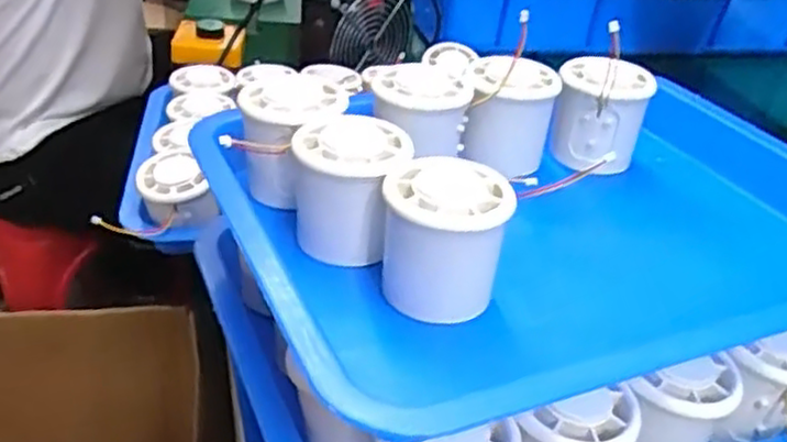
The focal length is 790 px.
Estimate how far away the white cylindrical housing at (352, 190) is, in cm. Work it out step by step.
Edge pixels: (352, 114), (352, 267)
True span ≈ 7.6 cm
Apparent span = 267 - 114 = 153 px
Depth = focal length × true span / apparent span = 790 × 7.6 / 153 = 39.2 cm
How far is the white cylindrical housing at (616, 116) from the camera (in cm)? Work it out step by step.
Edge pixels: (603, 56), (603, 175)
True span ≈ 7.4 cm
Apparent span = 175 - 56 = 119 px
Depth = focal length × true span / apparent span = 790 × 7.4 / 119 = 49.1 cm
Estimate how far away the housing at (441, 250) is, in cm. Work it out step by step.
Edge pixels: (448, 156), (448, 324)
True span ≈ 7.7 cm
Apparent span = 324 - 156 = 168 px
Depth = focal length × true span / apparent span = 790 × 7.7 / 168 = 36.2 cm
